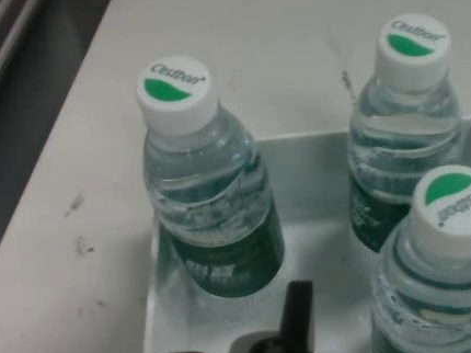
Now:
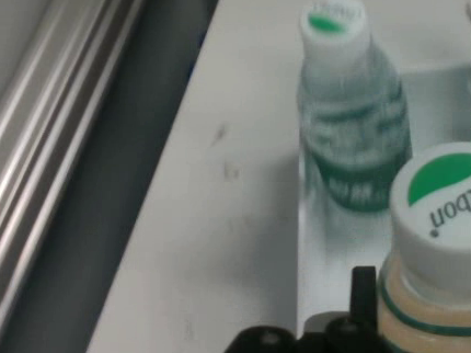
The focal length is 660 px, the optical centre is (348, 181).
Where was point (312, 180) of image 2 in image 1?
[172, 259]
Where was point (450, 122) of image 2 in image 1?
[325, 192]
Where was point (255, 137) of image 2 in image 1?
[116, 209]
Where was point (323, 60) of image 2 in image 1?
[164, 129]
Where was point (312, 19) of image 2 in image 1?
[149, 83]
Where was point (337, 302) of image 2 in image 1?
out of view
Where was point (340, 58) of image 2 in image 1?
[182, 127]
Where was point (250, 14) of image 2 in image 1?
[117, 78]
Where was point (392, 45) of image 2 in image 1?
[268, 112]
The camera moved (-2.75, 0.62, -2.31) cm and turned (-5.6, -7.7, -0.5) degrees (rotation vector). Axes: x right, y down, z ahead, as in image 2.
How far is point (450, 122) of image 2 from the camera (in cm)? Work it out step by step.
Match in image 1: (325, 192)
Lens distortion: small
Without the rotation = (325, 192) rotated by (5.6, 7.7, 0.5) degrees = (414, 127)
Shift in x = 414 − 450 = -36 px
Pixels from centre = 414 − 348 = 66 px
Depth = (focal length × move right − pixels from centre × move ahead) / shift = (660 × (-2.75) − 66 × (-2.31)) / (-36) = (-1815 − (-152.46)) / (-36) = -1662.54 / (-36) = 46.2 cm
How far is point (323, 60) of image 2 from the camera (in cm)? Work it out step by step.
Match in image 1: (164, 129)
Lens distortion: small
Without the rotation = (164, 129) rotated by (5.6, 7.7, 0.5) degrees = (256, 64)
Shift in x = 256 − 323 = -67 px
Pixels from centre = 256 − 348 = -92 px
Depth = (focal length × move right − pixels from centre × move ahead) / shift = (660 × (-2.75) − (-92) × (-2.31)) / (-67) = (-1815 − 212.52) / (-67) = -2027.52 / (-67) = 30.3 cm
